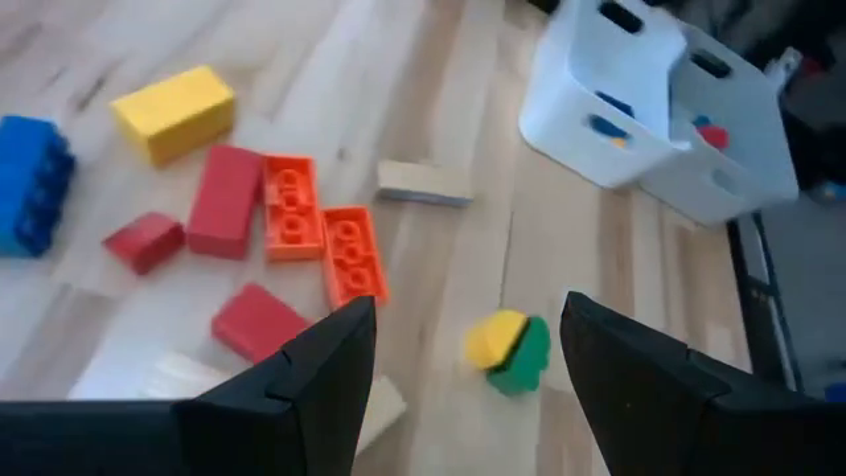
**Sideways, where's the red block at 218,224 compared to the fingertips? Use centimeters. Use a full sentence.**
The side-to-side move that centers the gripper on the red block at 218,224 is 12.5 centimeters to the left.

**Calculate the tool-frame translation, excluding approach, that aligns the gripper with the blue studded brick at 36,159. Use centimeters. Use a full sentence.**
Aligning the claw with the blue studded brick at 36,159 in the end effector's frame takes 20.3 centimeters to the left and 2.3 centimeters up.

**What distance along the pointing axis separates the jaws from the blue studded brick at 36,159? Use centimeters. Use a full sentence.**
Along where the gripper points, the separation between its tips and the blue studded brick at 36,159 is 11.2 centimeters.

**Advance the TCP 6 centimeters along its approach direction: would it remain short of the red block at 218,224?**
Yes

